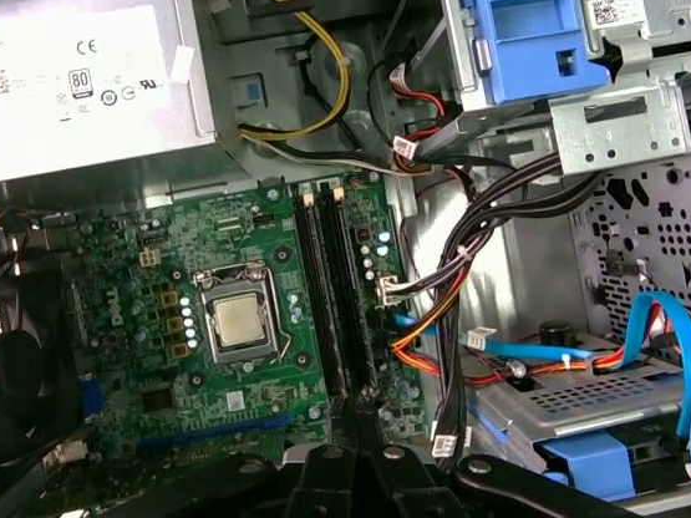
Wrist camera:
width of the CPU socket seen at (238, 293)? I'd put it at 0.049 m.
